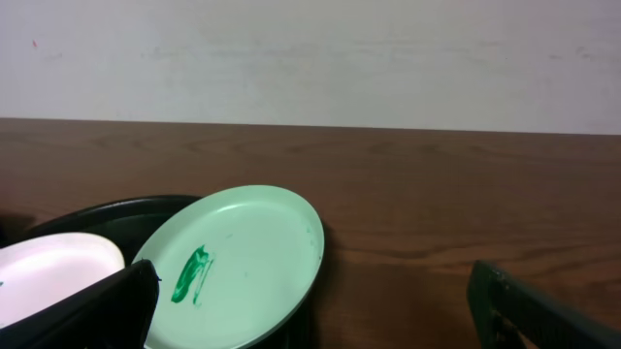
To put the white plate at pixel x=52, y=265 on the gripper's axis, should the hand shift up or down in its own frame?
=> down
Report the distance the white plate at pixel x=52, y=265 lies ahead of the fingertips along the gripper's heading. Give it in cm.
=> 18.0 centimeters
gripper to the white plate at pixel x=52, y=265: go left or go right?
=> left
